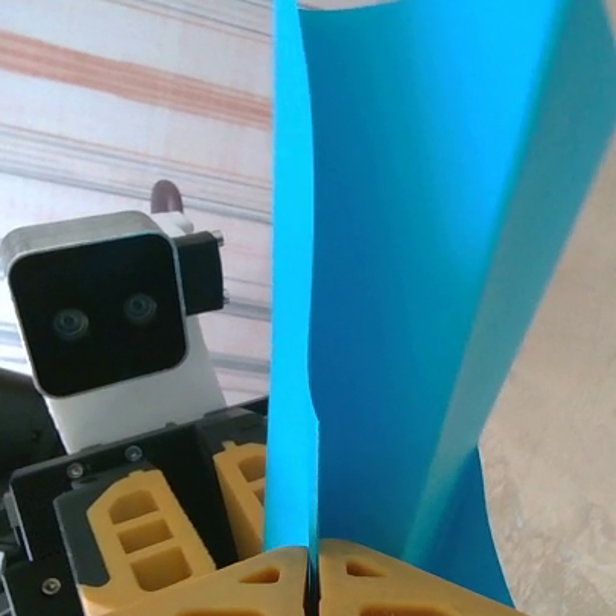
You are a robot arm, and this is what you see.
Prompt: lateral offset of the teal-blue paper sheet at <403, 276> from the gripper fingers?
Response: 15 millimetres right

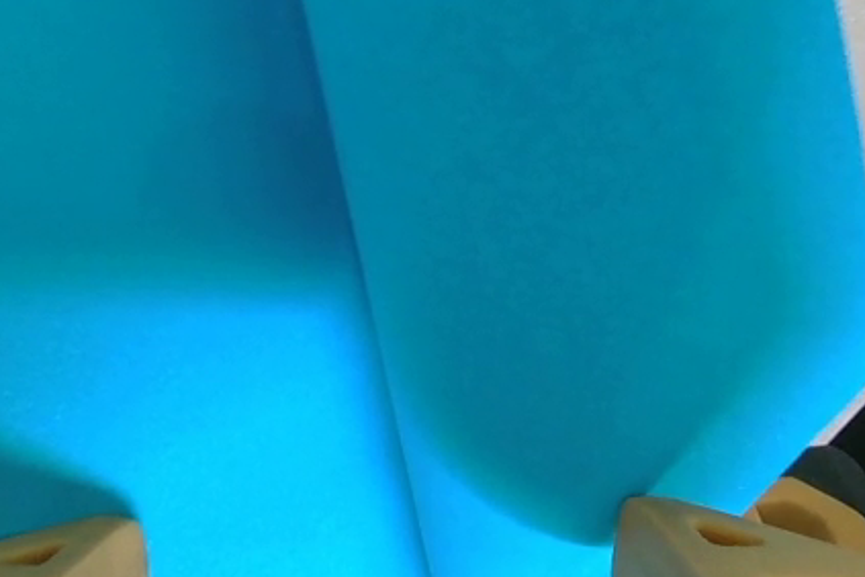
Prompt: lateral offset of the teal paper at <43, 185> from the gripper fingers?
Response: 27 millimetres left

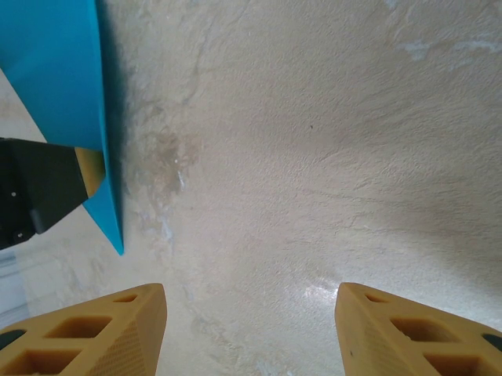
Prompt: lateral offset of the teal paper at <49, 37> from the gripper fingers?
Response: 150 millimetres left

